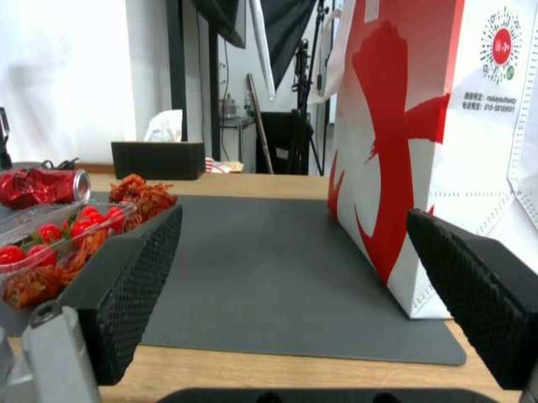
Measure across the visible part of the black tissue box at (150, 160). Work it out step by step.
Actual size ≈ 24.5 cm
Edges: (113, 160), (205, 161)
Size in pixels = sqrt((205 - 113)^2 + (161 - 160)^2) = 92 px
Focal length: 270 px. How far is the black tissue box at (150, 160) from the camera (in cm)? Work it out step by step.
Depth = focal length * actual size / size in pixels = 270 * 24.5 / 92 = 71.9 cm
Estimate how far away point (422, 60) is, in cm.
23.6
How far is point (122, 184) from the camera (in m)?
0.558
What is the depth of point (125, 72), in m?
0.785
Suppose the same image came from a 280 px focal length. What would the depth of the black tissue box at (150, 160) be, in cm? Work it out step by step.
Depth = focal length * actual size / size in pixels = 280 * 24.5 / 92 = 74.6 cm
